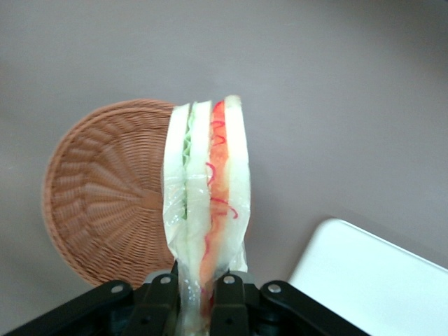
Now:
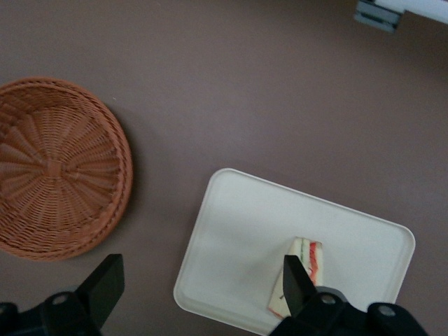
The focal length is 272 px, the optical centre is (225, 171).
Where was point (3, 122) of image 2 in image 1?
[97, 140]
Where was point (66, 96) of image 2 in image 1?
hidden
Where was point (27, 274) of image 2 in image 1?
hidden
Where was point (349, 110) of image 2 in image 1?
out of view
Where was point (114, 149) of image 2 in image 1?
hidden
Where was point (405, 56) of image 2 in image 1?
out of view
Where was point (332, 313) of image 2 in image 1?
on the gripper
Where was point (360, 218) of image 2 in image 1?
out of view
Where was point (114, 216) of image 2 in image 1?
hidden
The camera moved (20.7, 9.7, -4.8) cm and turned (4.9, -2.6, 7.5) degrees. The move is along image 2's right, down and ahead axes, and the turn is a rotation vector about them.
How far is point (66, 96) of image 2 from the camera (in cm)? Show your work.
Match in image 1: hidden, so can't triangulate
Depth by eye ~ 44.0 cm
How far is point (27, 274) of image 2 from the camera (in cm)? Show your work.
Match in image 1: hidden, so can't triangulate
Depth by eye ~ 48.8 cm
